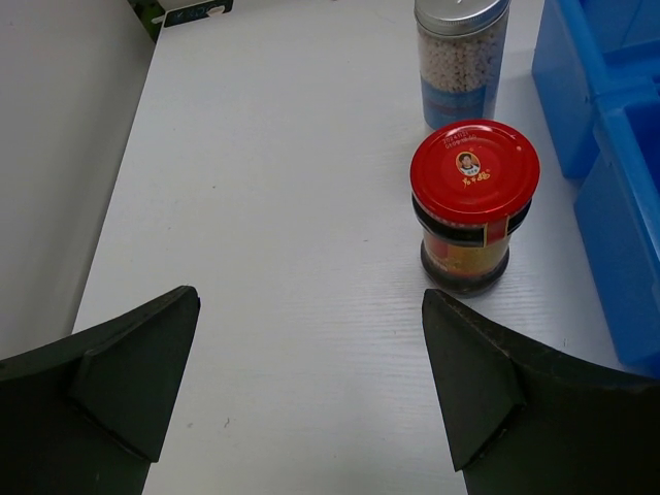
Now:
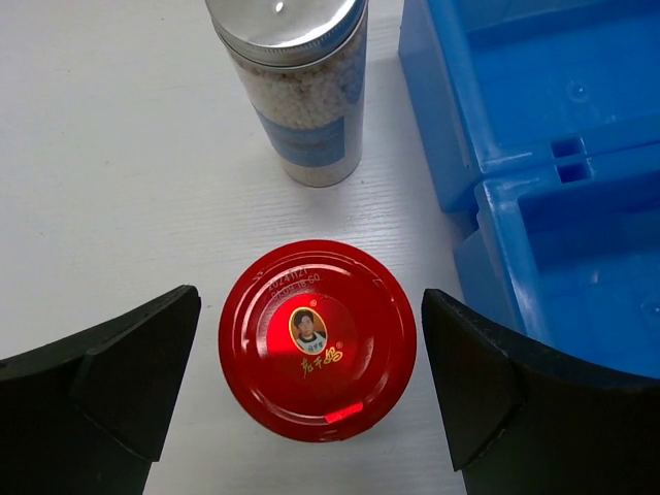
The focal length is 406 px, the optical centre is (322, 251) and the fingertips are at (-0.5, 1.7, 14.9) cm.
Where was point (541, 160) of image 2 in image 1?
[646, 83]
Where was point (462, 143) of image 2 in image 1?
[582, 82]
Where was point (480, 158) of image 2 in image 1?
[596, 86]
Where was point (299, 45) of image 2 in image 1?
[467, 19]
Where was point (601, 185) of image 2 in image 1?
out of view
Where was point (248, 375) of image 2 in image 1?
[428, 188]
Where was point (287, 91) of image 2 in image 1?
[454, 56]
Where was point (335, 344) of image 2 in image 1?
[485, 170]
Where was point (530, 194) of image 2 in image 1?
[636, 105]
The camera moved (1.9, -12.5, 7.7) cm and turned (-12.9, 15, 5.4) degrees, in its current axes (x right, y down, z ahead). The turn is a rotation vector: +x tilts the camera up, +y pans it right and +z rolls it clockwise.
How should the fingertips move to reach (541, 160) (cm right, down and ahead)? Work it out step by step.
Match in image 1: (646, 83)
Lens distortion: small
With the camera's turn undone = (646, 83) rotated by (12.9, -15, -5.4) degrees = (507, -25)
Parallax in y = -25 − 160 = -185 px
Pixels from centre = -25 − 251 = -276 px
Depth = (focal length × move down − pixels from centre × move ahead) ÷ parallax = (406 × (-12.5) − (-276) × 7.7) ÷ (-185) = (-5075 − (-2125.2)) ÷ (-185) = -2949.8 ÷ (-185) = 15.9 cm
Right of the camera = (x − centre x) × depth ÷ focal length = (541 − 322) × 15.9 ÷ 406 = 8.6 cm
Down from the camera = (y − centre y) × depth ÷ focal length = (160 − 251) × 15.9 ÷ 406 = -3.6 cm
Offset = (right, down, depth) − fingertips = (8.6, -3.6, 15.9) − (-0.5, 1.7, 14.9) = (9.1, -5.3, 1.0) cm
Between the fingers? no
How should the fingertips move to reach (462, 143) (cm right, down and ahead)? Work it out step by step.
Match in image 1: (582, 82)
Lens distortion: small
With the camera's turn undone = (582, 82) rotated by (12.9, -15, -5.4) degrees = (453, -29)
Parallax in y = -29 − 143 = -172 px
Pixels from centre = -29 − 251 = -280 px
Depth = (focal length × move down − pixels from centre × move ahead) ÷ parallax = (406 × (-12.5) − (-280) × 7.7) ÷ (-172) = (-5075 − (-2156)) ÷ (-172) = -2919 ÷ (-172) = 17.0 cm
Right of the camera = (x − centre x) × depth ÷ focal length = (462 − 322) × 17.0 ÷ 406 = 5.9 cm
Down from the camera = (y − centre y) × depth ÷ focal length = (143 − 251) × 17.0 ÷ 406 = -4.5 cm
Offset = (right, down, depth) − fingertips = (5.9, -4.5, 17.0) − (-0.5, 1.7, 14.9) = (6.4, -6.2, 2.1) cm
Between the fingers? no
